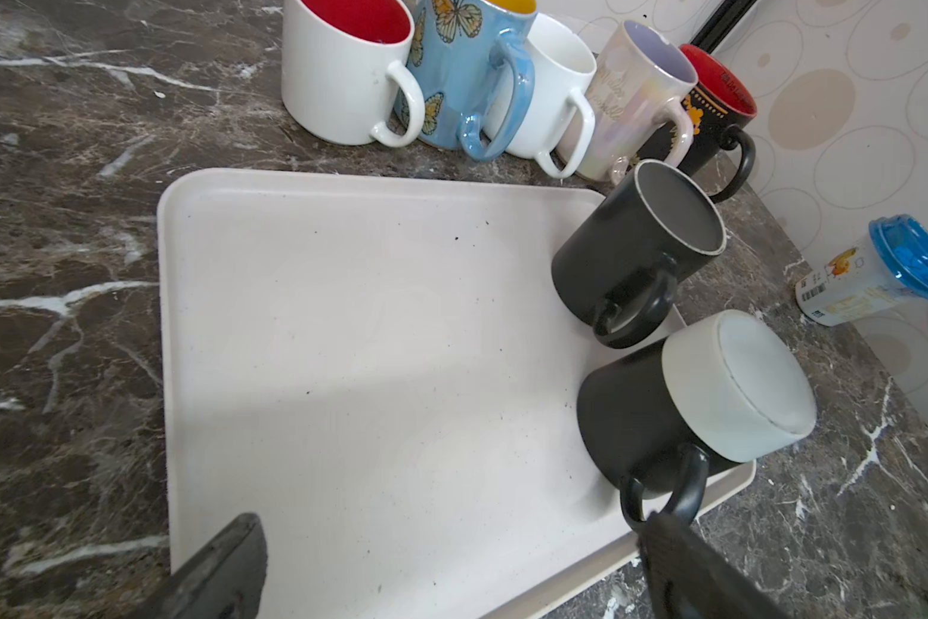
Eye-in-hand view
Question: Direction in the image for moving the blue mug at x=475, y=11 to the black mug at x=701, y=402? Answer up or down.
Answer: Down.

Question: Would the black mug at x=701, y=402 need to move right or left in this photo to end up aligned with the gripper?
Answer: Left.

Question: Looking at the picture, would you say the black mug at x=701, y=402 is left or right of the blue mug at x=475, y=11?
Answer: Right.

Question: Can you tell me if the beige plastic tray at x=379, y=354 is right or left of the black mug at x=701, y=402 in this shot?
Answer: Left.

